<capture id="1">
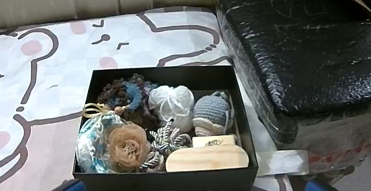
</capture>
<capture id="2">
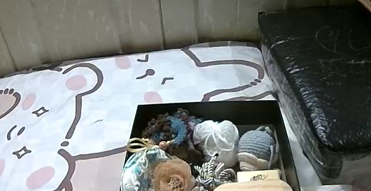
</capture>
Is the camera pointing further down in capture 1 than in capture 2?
yes
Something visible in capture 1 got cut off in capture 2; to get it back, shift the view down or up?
down
